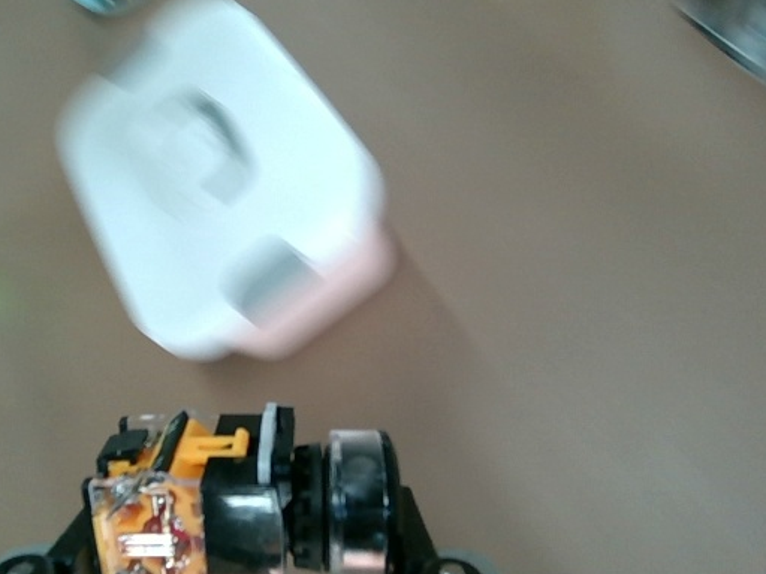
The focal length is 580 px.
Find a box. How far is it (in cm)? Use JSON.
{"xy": [213, 224], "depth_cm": 50.0}
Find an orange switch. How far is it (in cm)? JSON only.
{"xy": [154, 532], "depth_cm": 12.1}
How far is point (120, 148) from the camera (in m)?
0.575
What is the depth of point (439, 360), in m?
0.539
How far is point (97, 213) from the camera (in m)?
0.561
